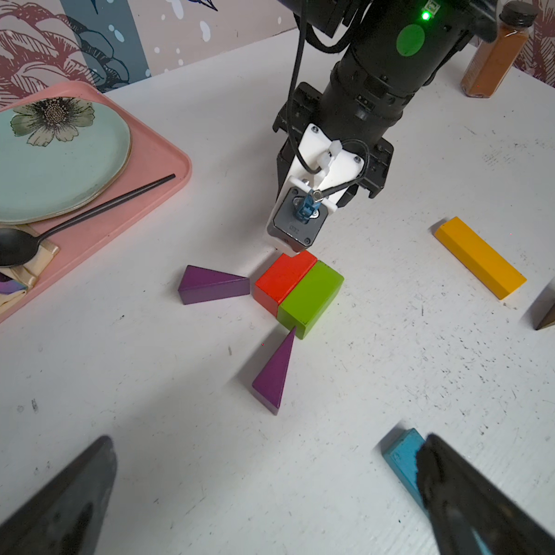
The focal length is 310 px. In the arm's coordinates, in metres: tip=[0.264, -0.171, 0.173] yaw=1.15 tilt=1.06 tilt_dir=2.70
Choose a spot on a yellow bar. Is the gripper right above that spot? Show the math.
Yellow bar: pixel (454, 234)
Spot straight below the gripper: (256, 476)
Error right in the picture ≈ 0.209 m
Error up in the picture ≈ 0.208 m
Picture right, in the arm's axes = (cos(yaw), sin(yaw)) = (cos(1.15), sin(1.15)) = (0.408, 0.913)
Picture up, in the arm's axes = (-sin(yaw), cos(yaw)) = (-0.913, 0.408)
Move = error right * picture right + error up * picture up = 0.209 * (0.408, 0.913) + 0.208 * (-0.913, 0.408) = (-0.105, 0.276) m
Target = tip + move = (0.264, -0.171) + (-0.105, 0.276) = (0.159, 0.105) m
Distance to move = sqrt((-0.105)^2 + 0.276^2) = 0.295 m
Lined up (within 0.02 m)? 0.295 >= 0.02, so no
